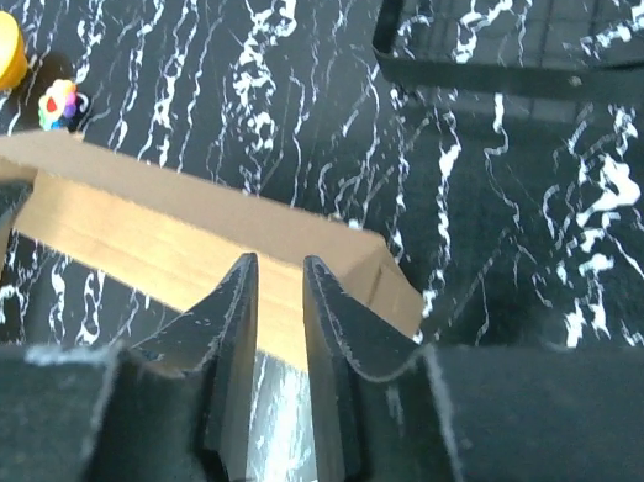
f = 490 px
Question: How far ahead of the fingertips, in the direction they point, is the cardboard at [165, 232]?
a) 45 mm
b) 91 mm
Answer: b

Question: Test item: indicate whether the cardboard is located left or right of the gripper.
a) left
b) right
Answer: a

